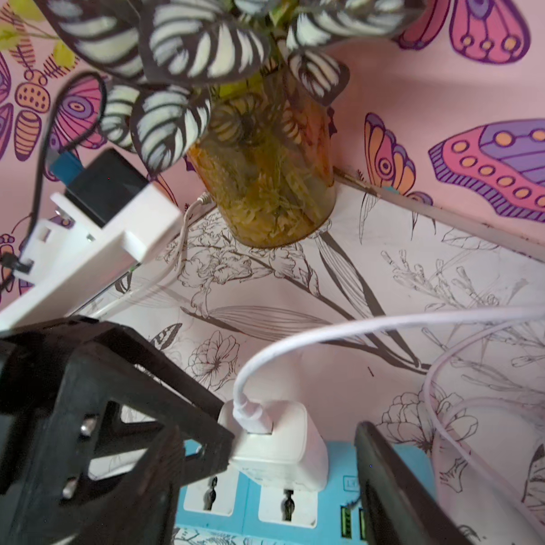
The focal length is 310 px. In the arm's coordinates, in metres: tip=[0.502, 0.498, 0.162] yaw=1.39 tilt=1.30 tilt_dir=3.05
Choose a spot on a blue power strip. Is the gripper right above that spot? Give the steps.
Blue power strip: pixel (343, 462)
Where the gripper would land: (326, 517)
Gap right in the picture ≈ 0.013 m
Gap up in the picture ≈ 0.023 m
Picture right, in the arm's axes = (cos(yaw), sin(yaw)) = (cos(1.39), sin(1.39)) = (0.180, 0.984)
Picture up, in the arm's axes = (-sin(yaw), cos(yaw)) = (-0.984, 0.180)
Move = gap right * picture right + gap up * picture up = 0.013 * (0.180, 0.984) + 0.023 * (-0.984, 0.180) = (-0.020, 0.017) m
Target = tip + move = (0.502, 0.498) + (-0.020, 0.017) = (0.482, 0.515) m
Length of the move = sqrt((-0.020)^2 + 0.017^2) = 0.026 m
Lined up (within 0.02 m)? 0.026 >= 0.02, so no
